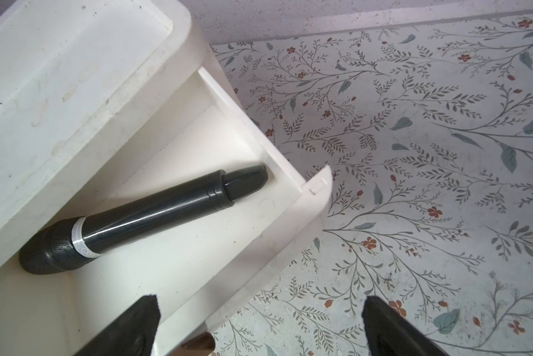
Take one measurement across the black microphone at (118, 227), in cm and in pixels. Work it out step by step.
Real size ≈ 23.0 cm
Endpoints: (19, 261), (267, 178)
Size in the image = √((267 − 19)² + (261 − 178)²) = 262 px
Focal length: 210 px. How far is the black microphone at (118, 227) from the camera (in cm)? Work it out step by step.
Depth = focal length × real size / size in the image = 210 × 23.0 / 262 = 18.4 cm
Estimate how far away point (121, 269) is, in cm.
20.6
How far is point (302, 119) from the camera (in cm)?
39.5
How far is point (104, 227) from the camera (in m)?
0.18
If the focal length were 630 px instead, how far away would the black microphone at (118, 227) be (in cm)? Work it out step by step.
Depth = focal length × real size / size in the image = 630 × 23.0 / 262 = 55.3 cm
